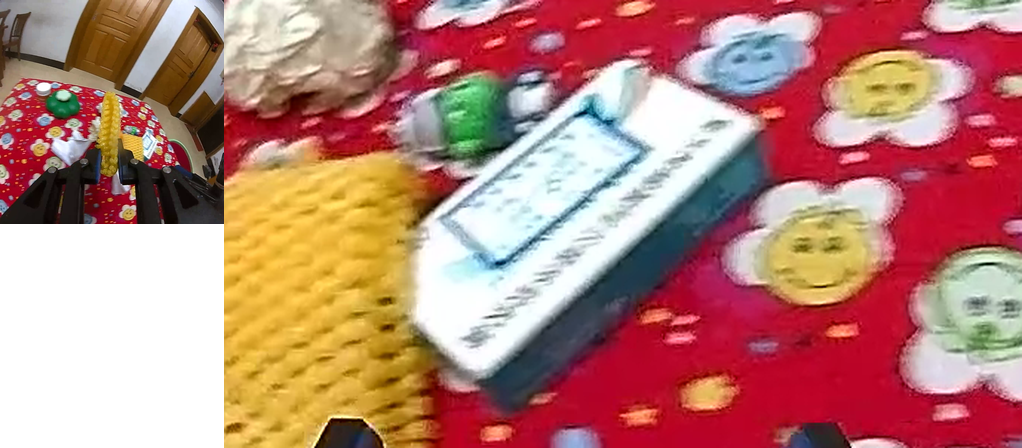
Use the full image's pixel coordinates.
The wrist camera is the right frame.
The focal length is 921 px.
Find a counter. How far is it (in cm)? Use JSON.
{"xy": [984, 376], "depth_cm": 17.2}
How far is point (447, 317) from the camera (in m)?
0.199
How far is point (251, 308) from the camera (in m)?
0.204
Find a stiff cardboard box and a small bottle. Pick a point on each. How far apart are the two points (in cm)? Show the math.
Stiff cardboard box: at (585, 228), depth ≈ 20.6 cm
Small bottle: at (472, 111), depth ≈ 25.6 cm
Difference in the image plane ≈ 4.5 cm
Depth difference = 25.6 - 20.6 = 5.0 cm
Straight-line distance = √(difference in the image plane² + depth difference²) = √(4.5² + 5.0²) = 6.7 cm
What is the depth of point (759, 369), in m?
0.190
